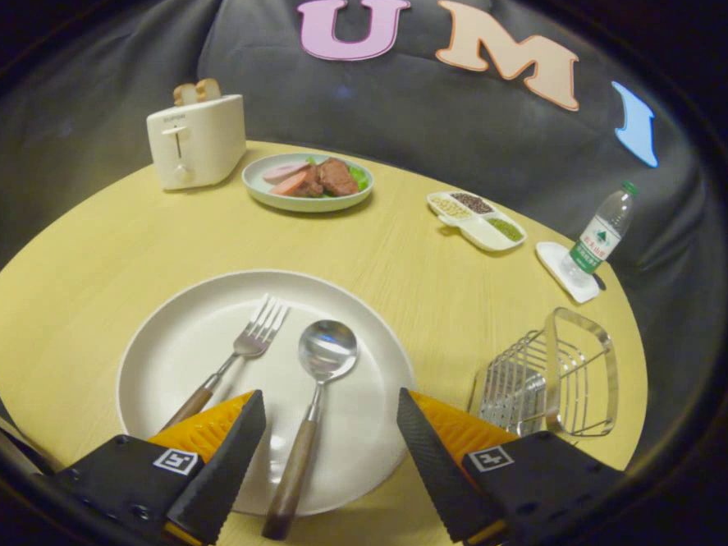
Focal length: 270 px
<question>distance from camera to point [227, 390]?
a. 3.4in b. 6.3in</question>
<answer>b.</answer>
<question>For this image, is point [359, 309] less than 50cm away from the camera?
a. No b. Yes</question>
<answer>b.</answer>
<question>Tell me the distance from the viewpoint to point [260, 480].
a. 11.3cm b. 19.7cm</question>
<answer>a.</answer>
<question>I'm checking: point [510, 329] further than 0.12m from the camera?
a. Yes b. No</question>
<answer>a.</answer>
